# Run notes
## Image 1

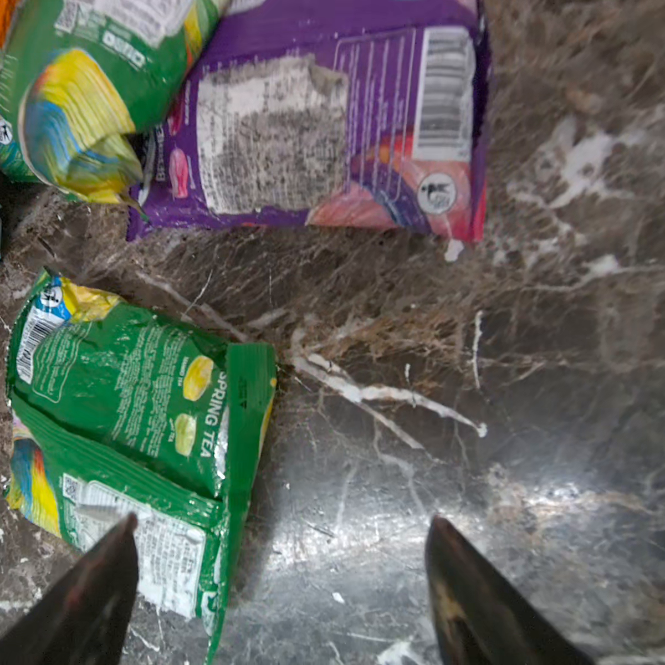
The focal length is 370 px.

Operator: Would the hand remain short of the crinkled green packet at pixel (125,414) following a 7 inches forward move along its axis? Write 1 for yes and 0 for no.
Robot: 0
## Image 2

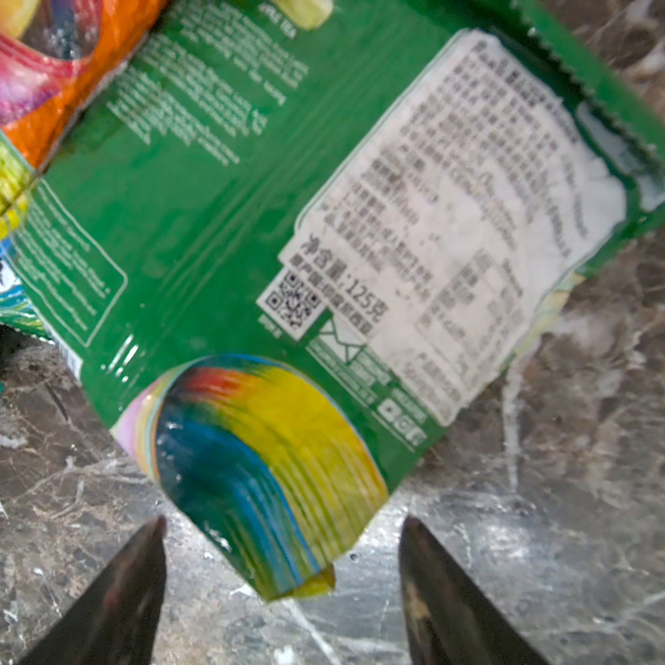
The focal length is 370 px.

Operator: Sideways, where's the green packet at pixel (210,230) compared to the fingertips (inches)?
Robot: left by 0.6
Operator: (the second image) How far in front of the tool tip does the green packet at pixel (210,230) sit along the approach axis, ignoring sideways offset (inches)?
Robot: 0.8
